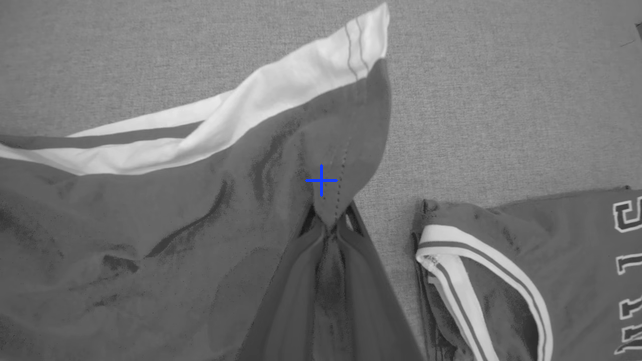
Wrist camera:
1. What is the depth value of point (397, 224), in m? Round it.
0.18
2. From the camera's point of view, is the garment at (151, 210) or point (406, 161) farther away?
point (406, 161)
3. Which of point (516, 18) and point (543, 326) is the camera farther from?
point (516, 18)
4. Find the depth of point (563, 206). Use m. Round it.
0.17
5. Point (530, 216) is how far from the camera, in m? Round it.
0.17
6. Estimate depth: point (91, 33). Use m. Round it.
0.18
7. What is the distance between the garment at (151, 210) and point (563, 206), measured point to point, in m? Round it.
0.27
